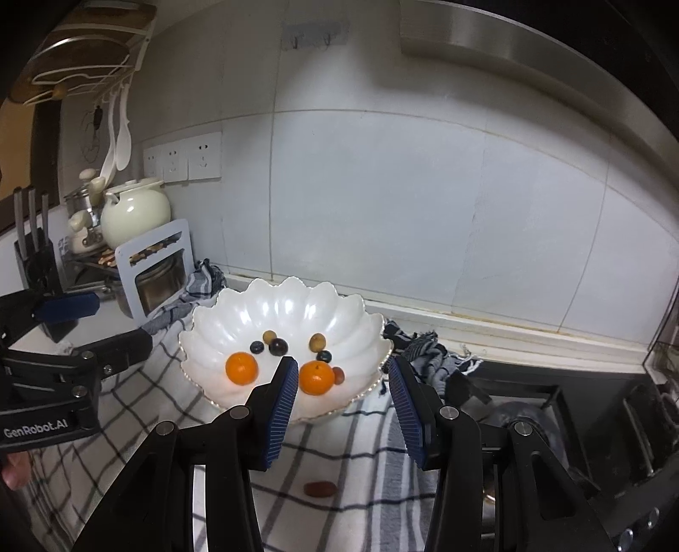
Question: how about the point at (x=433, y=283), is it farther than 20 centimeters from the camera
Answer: yes

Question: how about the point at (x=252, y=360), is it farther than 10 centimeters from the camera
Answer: yes

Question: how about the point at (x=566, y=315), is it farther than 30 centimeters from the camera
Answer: yes

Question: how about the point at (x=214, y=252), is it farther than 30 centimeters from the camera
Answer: yes

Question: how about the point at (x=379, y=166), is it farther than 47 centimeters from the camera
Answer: no

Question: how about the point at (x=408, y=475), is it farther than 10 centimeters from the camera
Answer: yes

